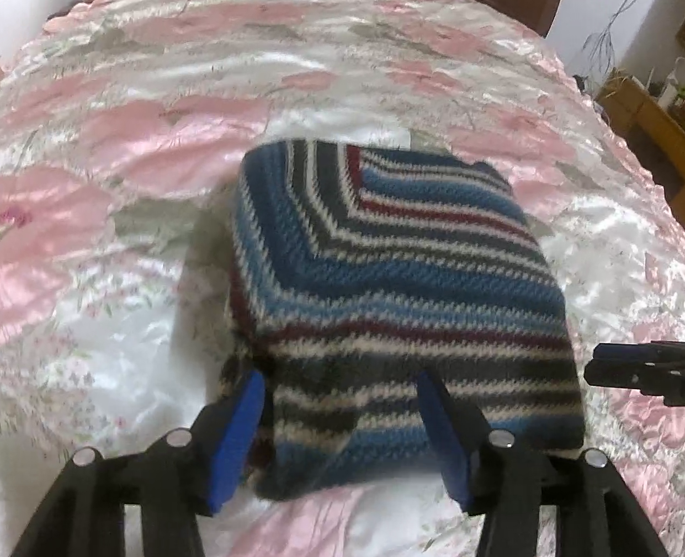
- 3D dist the point at <253, 77> to the point at <437, 397> (inches): 17
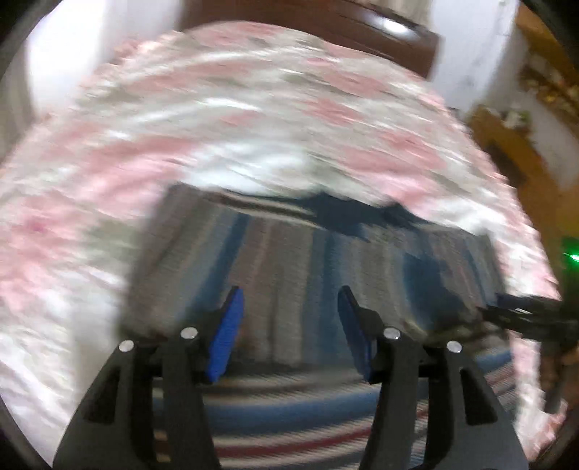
- 3D dist the point at <343, 242> to the point at <326, 207> (inches): 2
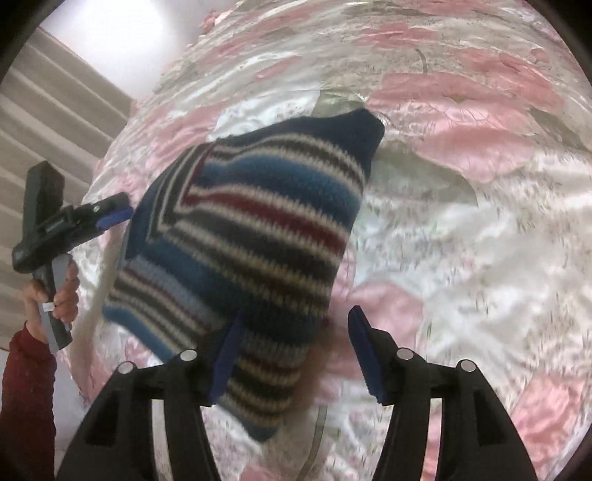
- 3D dist the point at <216, 177> to the point at <297, 211> (inches): 4
